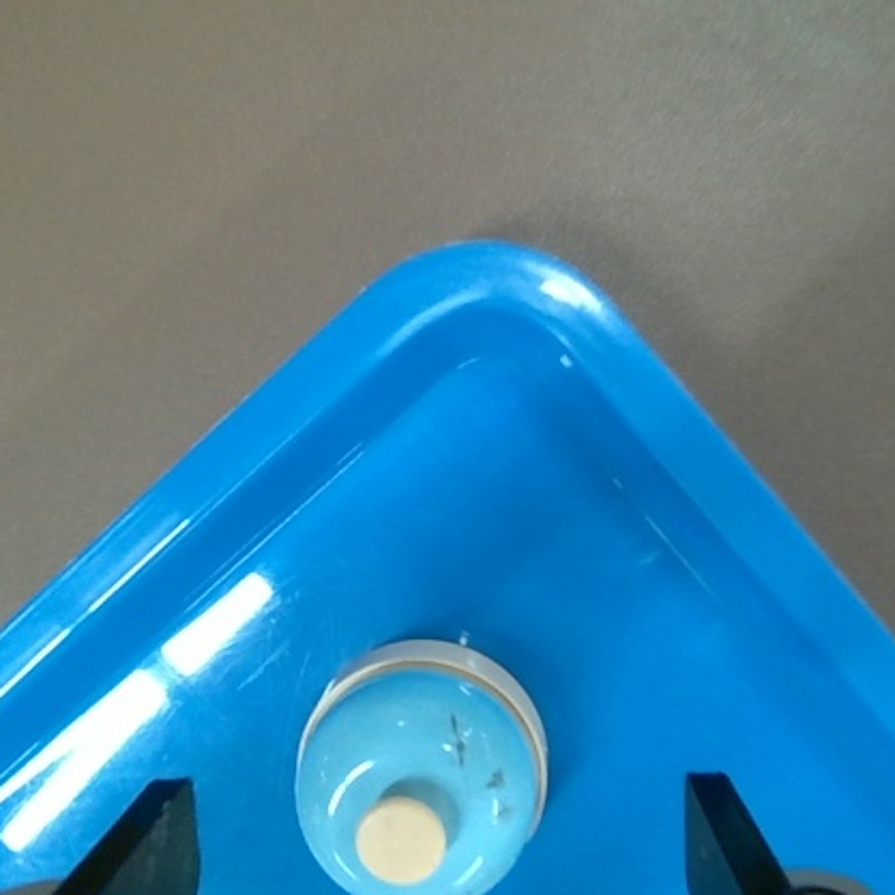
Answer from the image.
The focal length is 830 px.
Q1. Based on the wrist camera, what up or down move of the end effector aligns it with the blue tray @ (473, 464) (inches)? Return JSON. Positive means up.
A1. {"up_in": 2.3}

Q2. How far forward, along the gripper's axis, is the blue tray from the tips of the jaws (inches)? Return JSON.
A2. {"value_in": 2.3}

